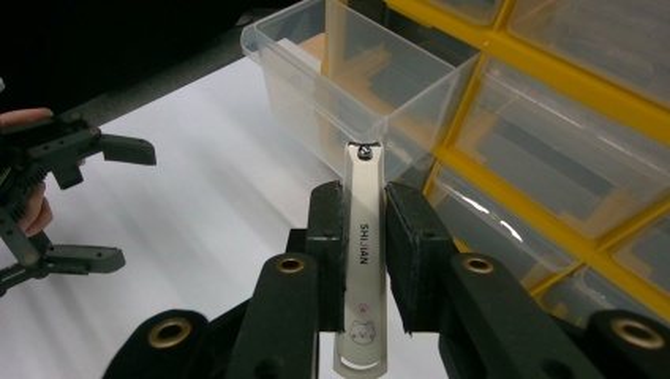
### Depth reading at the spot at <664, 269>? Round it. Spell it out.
Twenty centimetres

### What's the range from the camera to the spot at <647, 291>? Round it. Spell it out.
Twenty-one centimetres

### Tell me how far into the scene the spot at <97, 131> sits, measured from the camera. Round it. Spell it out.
Twenty-seven centimetres

